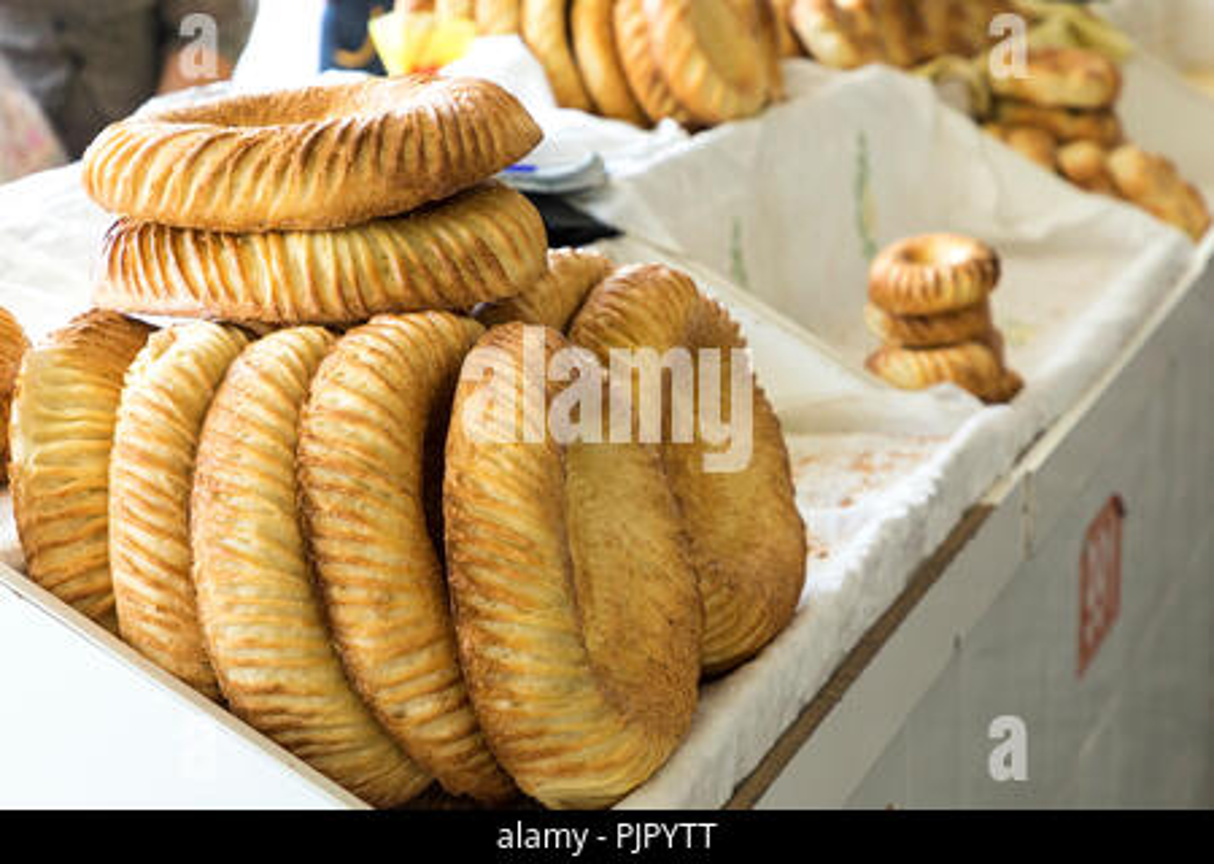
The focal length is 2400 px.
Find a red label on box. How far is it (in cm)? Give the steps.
Pixel: (1099, 579)
Edge pixels: (1080, 676), (1115, 495)
Size in pixels = sqrt((1115 - 1080)**2 + (676 - 495)**2) = 184 px
Physical size ~ 15.5 cm
Depth = focal length * physical size / size in pixels = 2400 * 15.5 / 184 = 202.2 cm
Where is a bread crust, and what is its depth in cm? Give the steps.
Pixel: (395, 535)
Edge pixels: (368, 325), (449, 789)
Size in pixels = sqrt((449 - 368)**2 + (789 - 325)**2) = 471 px
Physical size ~ 22.9 cm
Depth = focal length * physical size / size in pixels = 2400 * 22.9 / 471 = 116.7 cm
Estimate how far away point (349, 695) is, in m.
1.177
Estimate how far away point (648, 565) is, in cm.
124.4
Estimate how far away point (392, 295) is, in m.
1.222
